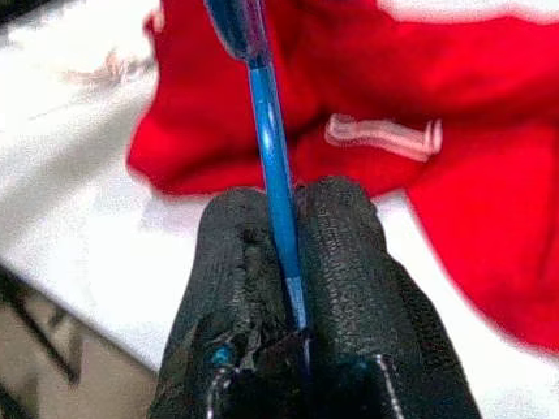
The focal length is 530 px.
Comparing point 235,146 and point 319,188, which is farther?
point 235,146

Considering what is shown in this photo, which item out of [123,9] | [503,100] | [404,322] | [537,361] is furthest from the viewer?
[123,9]

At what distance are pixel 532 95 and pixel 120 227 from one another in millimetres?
259

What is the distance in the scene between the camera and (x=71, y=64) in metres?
0.579

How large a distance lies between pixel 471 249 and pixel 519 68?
0.107 m

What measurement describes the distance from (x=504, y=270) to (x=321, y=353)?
0.677 feet

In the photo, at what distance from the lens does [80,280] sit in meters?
0.316

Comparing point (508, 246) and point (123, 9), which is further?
point (123, 9)

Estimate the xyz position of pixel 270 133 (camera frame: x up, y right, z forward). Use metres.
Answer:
(0.014, -0.002, 0.095)

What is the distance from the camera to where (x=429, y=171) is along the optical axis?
30.6 centimetres

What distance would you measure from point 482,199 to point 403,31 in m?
0.104

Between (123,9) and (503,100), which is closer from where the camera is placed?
(503,100)

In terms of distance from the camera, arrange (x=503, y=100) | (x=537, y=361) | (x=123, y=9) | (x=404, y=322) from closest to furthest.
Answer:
(x=404, y=322), (x=537, y=361), (x=503, y=100), (x=123, y=9)

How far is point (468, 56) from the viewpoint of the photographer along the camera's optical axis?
0.980ft

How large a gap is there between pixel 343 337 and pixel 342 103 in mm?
287

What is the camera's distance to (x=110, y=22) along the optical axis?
22.92 inches

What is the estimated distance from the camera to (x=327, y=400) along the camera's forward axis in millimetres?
63

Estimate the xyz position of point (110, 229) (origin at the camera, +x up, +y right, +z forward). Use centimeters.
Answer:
(-1.3, -11.3, 35.2)

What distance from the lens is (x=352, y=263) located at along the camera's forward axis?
0.070 m

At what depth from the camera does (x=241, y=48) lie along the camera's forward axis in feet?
0.263

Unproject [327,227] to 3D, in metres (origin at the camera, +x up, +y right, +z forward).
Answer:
(-0.002, 0.007, 0.077)

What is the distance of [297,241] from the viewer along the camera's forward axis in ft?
0.262

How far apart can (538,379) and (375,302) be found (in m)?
0.174
